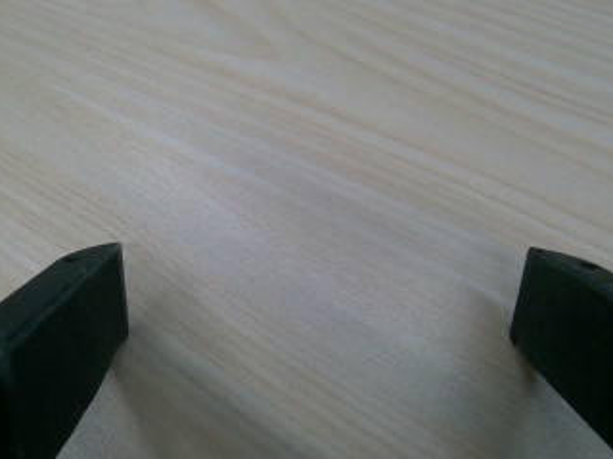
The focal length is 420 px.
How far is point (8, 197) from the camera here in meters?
0.112

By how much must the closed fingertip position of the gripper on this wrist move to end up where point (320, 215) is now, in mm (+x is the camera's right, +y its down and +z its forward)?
(3, -10, 2)

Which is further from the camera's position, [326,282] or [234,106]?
[234,106]

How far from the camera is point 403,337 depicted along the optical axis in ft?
0.331

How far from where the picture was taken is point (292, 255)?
10.9 cm

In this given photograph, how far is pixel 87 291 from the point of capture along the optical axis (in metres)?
0.065

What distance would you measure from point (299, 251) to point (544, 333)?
0.185 ft

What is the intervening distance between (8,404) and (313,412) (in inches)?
2.40

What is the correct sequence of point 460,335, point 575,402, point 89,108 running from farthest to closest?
point 89,108, point 460,335, point 575,402

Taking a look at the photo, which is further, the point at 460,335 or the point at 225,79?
the point at 225,79

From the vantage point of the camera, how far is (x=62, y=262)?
6.8 cm

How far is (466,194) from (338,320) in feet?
0.174

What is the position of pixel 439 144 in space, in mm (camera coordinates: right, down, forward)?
(40, -26, 129)

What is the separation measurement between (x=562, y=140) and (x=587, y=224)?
2.9 centimetres

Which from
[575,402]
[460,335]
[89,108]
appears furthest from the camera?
[89,108]

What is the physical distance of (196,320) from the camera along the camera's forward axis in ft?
0.327

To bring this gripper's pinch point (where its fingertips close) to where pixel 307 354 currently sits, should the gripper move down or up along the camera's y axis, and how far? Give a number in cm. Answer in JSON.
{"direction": "down", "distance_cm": 2.3}

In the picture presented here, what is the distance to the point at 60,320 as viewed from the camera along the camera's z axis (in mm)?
57

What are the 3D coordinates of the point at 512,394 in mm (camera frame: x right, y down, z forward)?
(46, 37, 96)

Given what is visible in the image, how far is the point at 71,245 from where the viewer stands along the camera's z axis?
10.6 cm

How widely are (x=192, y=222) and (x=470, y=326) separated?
7.5cm

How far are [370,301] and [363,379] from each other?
0.019 m

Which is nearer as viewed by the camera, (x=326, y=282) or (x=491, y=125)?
(x=326, y=282)

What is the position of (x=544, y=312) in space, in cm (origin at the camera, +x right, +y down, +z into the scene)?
(4.4, 1.5, 8.0)

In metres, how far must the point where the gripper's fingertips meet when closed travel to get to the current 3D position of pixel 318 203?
0.015

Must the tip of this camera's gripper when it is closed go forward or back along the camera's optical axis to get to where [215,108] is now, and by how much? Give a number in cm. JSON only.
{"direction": "forward", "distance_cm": 1.9}

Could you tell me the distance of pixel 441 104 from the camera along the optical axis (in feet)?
0.450
